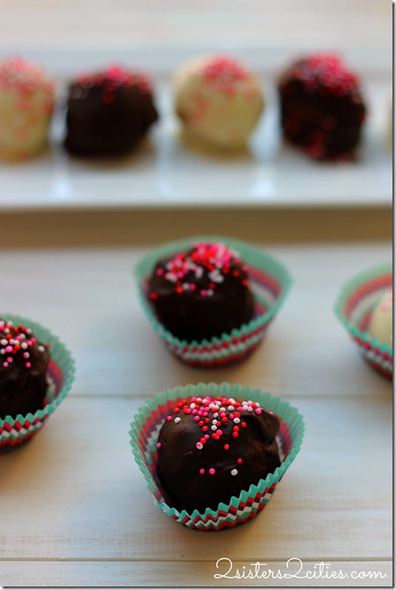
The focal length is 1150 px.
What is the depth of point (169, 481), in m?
0.30
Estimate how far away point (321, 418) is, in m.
0.34
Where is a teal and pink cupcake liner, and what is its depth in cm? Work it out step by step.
Position in the image: (245, 498)
Edges: (131, 445), (293, 459)
Span in the image = √((293 - 131)² + (459 - 445)²) = 163 px
True span ≈ 4.4 cm
Distance = focal length × true span / span in the image = 1150 × 4.4 / 163 = 31.0 cm
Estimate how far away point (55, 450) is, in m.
0.33
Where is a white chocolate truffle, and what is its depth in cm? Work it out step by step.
Position in the image: (218, 100)
Edges: (188, 62), (247, 139)
Span in the image = √((247 - 188)² + (139 - 62)²) = 97 px
True span ≈ 3.7 cm
Distance = focal length × true span / span in the image = 1150 × 3.7 / 97 = 43.9 cm
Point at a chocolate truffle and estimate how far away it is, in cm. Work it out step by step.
Position in the image: (215, 450)
Edges: (160, 482), (275, 416)
Span in the image = √((275 - 160)² + (482 - 416)²) = 133 px
True span ≈ 3.5 cm
Distance = focal length × true span / span in the image = 1150 × 3.5 / 133 = 30.3 cm
